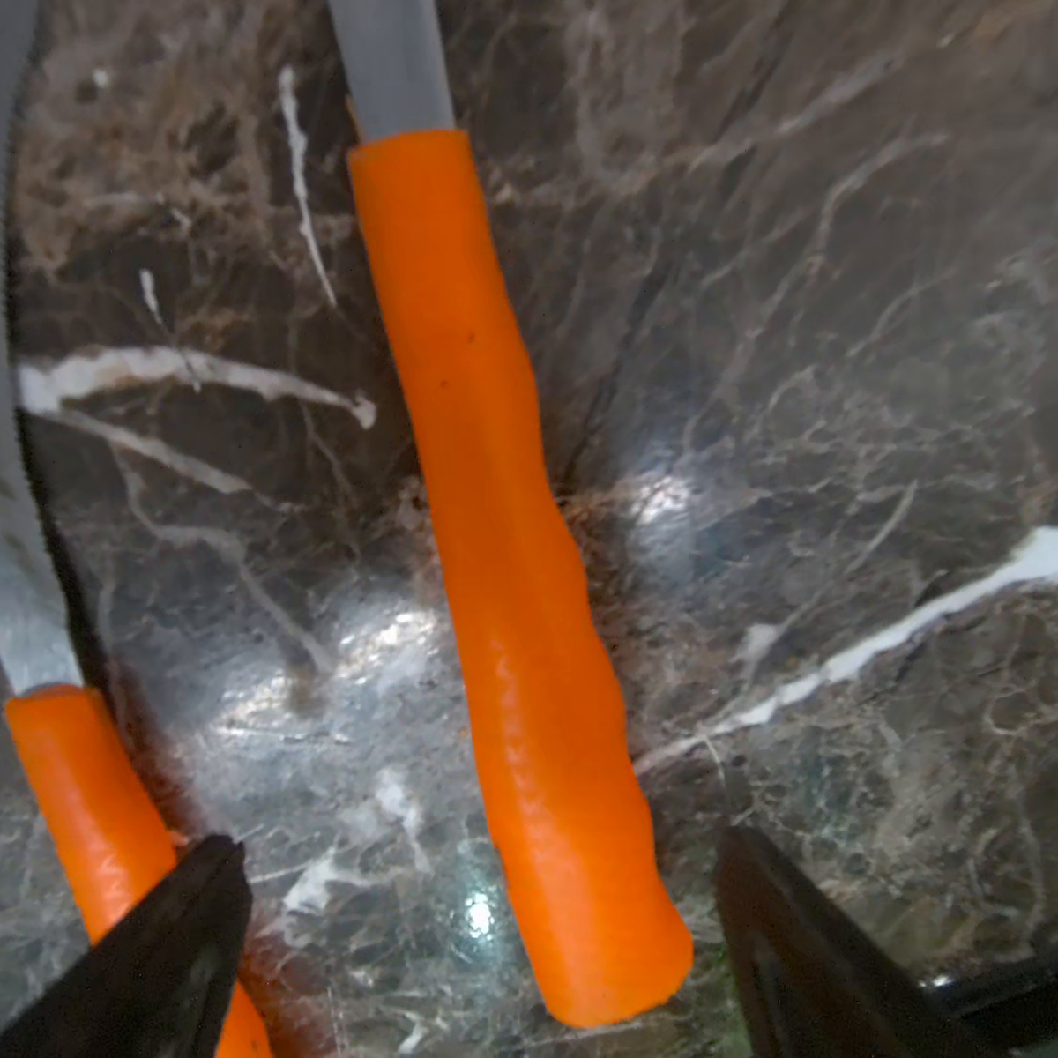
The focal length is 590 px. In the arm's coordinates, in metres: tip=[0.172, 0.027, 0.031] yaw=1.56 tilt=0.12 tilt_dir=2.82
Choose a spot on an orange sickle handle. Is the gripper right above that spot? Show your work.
Orange sickle handle: at (605, 935)
Spot straight below the gripper: (484, 825)
Gap right in the image ~ 0.021 m
Gap up in the image ~ -0.020 m
Image right, in the arm's axes = (cos(yaw), sin(yaw)) = (cos(1.56), sin(1.56)) = (0.011, 1.000)
Image up, in the arm's axes = (-sin(yaw), cos(yaw)) = (-1.000, 0.011)
Move = gap right * image right + gap up * image up = 0.021 * (0.011, 1.000) + (-0.020) * (-1.000, 0.011) = (0.020, 0.021) m
New position = tip + move = (0.172, 0.027) + (0.020, 0.021) = (0.192, 0.048) m
Length of the move = sqrt(0.020**2 + 0.021**2) = 0.029 m
Lined up (within 0.02 m)? 0.029 >= 0.02, so no
